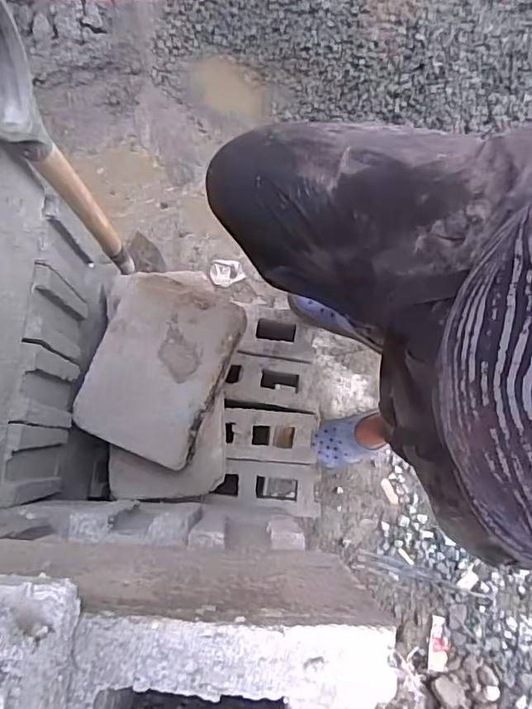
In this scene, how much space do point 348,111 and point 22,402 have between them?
1.28 metres

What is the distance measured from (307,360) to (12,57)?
703 mm

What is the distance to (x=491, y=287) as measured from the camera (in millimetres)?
341

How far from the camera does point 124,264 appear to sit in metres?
1.06

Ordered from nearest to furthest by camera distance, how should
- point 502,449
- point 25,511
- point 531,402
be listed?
point 531,402 < point 502,449 < point 25,511

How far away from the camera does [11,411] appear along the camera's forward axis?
2.005 ft

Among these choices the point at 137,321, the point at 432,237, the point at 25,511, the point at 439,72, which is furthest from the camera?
the point at 439,72

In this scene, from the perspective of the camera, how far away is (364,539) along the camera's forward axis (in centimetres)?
131.5

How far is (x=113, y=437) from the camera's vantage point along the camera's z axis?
0.78 metres

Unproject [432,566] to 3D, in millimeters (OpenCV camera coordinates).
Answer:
(409, 520, 1281)

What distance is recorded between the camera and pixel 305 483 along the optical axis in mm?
997

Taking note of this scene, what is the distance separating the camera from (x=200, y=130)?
1552 millimetres

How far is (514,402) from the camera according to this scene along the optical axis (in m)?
0.30

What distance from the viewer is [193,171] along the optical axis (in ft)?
5.00

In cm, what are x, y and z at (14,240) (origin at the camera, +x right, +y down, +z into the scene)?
(-28.8, -13.1, 59.6)

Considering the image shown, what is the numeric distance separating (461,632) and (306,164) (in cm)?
116.2

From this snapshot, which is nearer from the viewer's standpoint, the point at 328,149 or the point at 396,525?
the point at 328,149

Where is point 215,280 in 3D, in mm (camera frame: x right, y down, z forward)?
(-143, -208, 1470)

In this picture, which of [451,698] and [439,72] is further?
[439,72]

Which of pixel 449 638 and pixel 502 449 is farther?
pixel 449 638

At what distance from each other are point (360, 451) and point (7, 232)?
98.3 centimetres

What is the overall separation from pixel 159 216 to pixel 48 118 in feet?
1.40

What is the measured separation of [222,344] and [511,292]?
0.54 meters
